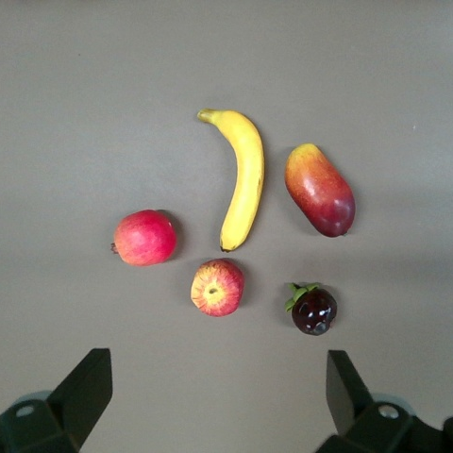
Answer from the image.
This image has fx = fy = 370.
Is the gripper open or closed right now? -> Open
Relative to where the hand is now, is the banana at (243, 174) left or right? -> right
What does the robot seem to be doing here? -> Getting ready to pick up fruit
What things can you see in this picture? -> A banana, a mango, an apple, a pomegranate-like red fruit, a dark purple fruit with a green top, and two black gripper fingers on a grey surface.
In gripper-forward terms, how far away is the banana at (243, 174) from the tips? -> 307 mm
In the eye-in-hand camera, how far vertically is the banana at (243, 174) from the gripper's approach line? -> up: 107 mm
